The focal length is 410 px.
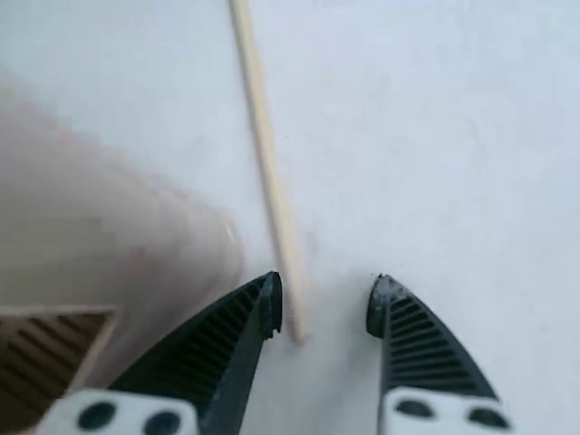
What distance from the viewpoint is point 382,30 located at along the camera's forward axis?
16.3cm

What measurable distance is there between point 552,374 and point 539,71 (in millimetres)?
107

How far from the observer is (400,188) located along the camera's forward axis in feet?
0.493

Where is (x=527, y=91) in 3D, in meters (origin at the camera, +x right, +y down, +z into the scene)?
(0.084, -0.047, 0.151)

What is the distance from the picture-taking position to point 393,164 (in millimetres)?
152

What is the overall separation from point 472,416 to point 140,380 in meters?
0.066

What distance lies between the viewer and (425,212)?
14.8 centimetres

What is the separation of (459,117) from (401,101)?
2.2 centimetres

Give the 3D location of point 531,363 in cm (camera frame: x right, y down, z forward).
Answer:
(7.6, 4.8, 13.4)

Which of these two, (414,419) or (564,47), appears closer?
(414,419)

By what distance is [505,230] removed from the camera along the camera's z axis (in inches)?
5.63

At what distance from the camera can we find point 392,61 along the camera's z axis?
6.30 inches

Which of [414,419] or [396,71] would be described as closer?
[414,419]

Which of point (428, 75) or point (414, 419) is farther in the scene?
point (428, 75)

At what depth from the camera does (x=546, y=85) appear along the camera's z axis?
15.0cm

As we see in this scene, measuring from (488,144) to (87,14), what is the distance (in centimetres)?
17.5

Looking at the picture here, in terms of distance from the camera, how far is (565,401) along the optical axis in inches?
5.12
